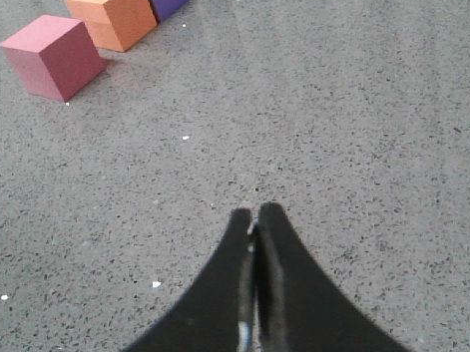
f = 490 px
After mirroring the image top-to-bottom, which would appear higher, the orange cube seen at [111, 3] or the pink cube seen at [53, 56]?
The pink cube.

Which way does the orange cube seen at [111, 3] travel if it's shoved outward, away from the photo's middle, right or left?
Left.

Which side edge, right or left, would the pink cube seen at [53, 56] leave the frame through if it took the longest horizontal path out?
Right.

